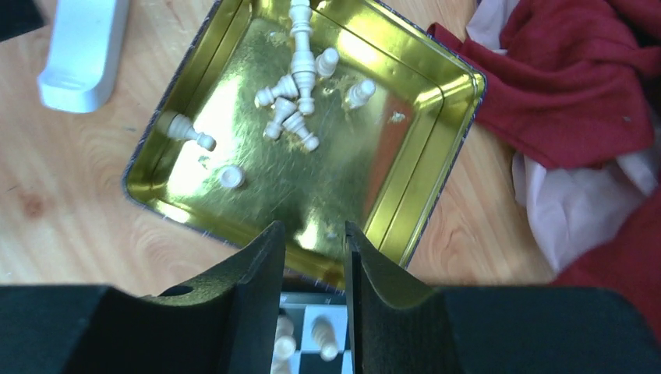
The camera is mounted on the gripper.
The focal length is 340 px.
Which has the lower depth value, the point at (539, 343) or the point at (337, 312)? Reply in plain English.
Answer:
The point at (539, 343) sits closer.
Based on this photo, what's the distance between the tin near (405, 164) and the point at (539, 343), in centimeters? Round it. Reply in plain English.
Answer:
That's roughly 24 centimetres.
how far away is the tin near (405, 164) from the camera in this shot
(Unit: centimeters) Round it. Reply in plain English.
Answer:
Looks like 26 centimetres.
